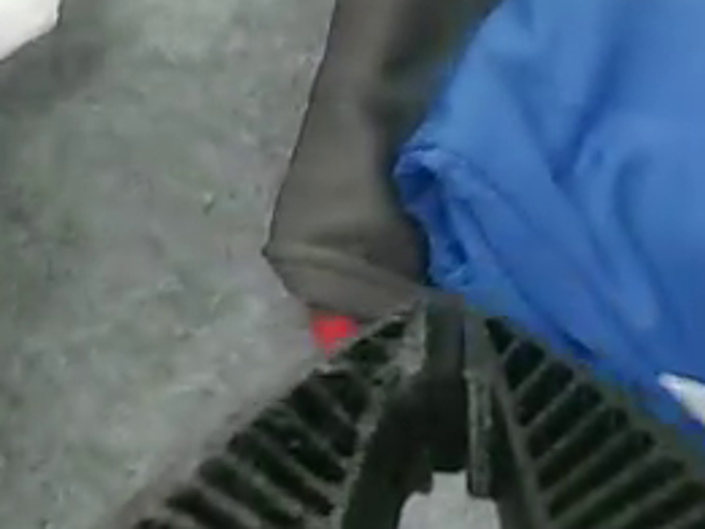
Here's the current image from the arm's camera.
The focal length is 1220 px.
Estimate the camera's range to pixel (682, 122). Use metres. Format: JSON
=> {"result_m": 0.296}
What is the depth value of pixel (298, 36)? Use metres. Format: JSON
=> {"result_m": 0.337}
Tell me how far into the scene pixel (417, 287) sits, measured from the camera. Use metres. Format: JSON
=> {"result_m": 0.295}
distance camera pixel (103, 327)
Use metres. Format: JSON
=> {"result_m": 0.323}
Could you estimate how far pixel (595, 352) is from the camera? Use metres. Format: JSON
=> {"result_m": 0.286}
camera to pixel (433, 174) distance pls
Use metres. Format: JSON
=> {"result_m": 0.283}
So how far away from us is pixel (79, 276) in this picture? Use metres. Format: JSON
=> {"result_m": 0.322}
